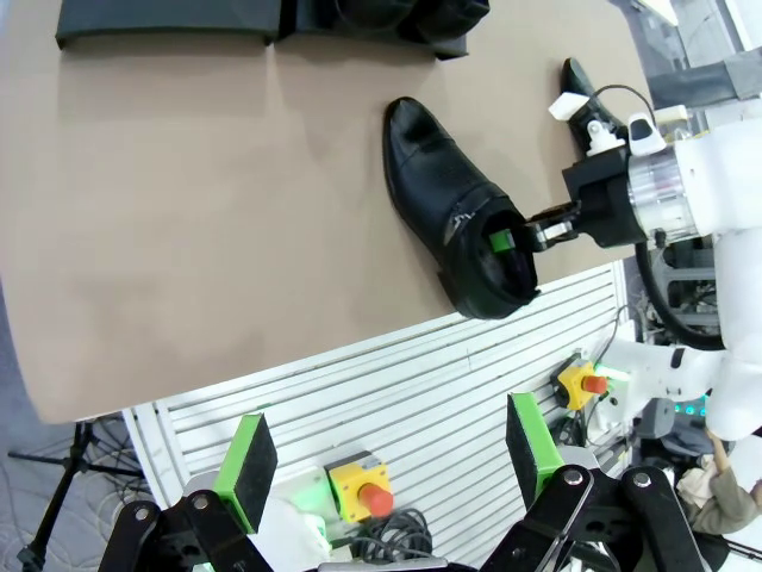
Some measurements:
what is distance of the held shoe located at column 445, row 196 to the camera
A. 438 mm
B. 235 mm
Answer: A. 438 mm
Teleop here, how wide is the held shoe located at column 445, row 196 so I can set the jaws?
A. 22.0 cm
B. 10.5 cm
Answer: B. 10.5 cm
